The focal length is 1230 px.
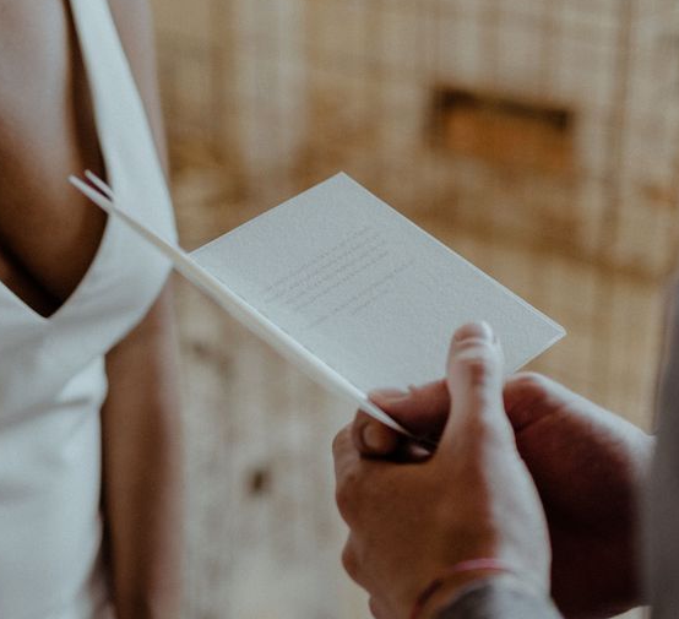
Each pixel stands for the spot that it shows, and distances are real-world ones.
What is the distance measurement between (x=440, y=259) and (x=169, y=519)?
0.45m

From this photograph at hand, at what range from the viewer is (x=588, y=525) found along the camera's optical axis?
0.68 meters

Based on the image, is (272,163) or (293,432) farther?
(272,163)

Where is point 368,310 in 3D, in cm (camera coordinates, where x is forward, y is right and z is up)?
(63, 1, 0)

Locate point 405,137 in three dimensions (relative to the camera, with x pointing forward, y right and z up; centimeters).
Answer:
(313, 17, 44)

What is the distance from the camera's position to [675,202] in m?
2.76

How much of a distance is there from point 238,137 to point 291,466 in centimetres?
111

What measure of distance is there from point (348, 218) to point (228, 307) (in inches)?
3.8

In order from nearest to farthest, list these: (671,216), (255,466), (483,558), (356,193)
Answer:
(483,558) < (356,193) < (255,466) < (671,216)

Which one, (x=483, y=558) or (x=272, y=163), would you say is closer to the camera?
(x=483, y=558)

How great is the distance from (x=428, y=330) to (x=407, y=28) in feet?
8.40

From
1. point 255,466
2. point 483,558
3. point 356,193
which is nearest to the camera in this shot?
point 483,558

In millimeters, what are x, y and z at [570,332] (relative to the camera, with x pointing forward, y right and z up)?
(2783, 523, -53)

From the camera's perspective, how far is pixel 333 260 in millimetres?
647

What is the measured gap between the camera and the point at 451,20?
2996mm

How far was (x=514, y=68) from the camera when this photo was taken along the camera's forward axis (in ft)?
9.80

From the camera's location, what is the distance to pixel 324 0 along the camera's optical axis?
10.2ft

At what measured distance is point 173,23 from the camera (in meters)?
3.04

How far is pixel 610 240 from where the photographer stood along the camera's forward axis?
9.43ft

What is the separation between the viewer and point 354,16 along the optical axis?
3131mm

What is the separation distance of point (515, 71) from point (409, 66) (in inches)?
10.4

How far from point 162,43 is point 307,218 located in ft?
8.19

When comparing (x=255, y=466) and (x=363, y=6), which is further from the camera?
(x=363, y=6)
